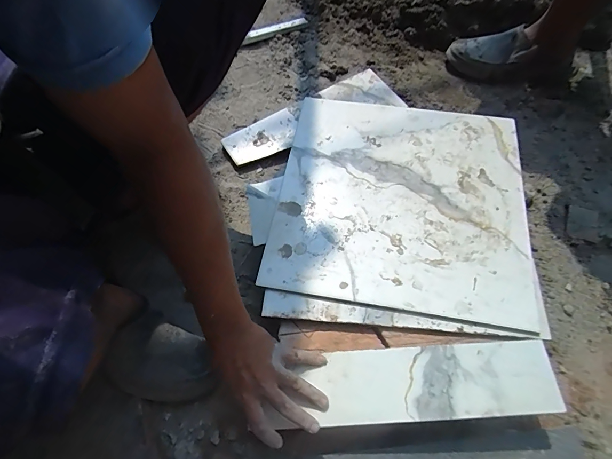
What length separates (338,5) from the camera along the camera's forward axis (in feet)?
3.299

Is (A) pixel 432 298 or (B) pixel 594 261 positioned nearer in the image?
(A) pixel 432 298

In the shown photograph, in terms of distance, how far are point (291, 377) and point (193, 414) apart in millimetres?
181

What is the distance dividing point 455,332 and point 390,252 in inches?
5.62

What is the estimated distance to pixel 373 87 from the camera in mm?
844

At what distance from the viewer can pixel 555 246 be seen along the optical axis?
654 mm

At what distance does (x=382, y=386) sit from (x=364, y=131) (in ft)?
1.435

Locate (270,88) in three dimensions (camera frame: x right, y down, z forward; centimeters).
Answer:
(-8.6, -34.4, 87.4)

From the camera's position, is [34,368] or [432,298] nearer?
[34,368]

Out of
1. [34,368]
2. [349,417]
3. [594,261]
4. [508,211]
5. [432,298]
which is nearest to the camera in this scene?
[34,368]

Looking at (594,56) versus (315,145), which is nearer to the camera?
(315,145)

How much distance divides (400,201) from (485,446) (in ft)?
1.216

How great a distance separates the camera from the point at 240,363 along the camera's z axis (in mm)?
435

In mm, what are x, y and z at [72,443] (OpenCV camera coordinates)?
(-289, 266, 444)

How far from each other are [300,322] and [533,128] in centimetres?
68.8

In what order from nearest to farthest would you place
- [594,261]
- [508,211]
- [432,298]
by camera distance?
[432,298] → [508,211] → [594,261]

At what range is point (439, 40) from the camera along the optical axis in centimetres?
91.5

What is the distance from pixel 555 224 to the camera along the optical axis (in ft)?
2.250

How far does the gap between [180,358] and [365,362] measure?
261 mm

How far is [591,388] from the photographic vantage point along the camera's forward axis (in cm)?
53.8

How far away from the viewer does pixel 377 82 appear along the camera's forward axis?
2.808ft

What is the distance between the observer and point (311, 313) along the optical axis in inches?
20.37

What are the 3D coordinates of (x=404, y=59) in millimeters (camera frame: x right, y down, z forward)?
(255, -441, 930)
